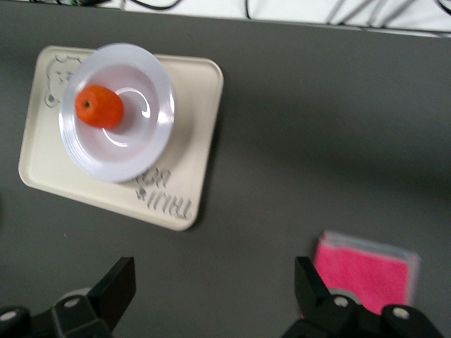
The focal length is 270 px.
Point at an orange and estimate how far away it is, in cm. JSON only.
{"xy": [99, 107], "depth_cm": 41.4}
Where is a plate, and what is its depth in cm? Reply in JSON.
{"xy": [116, 154], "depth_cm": 46.2}
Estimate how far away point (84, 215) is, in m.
0.489
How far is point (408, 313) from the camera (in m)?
0.093
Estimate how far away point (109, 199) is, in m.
0.471
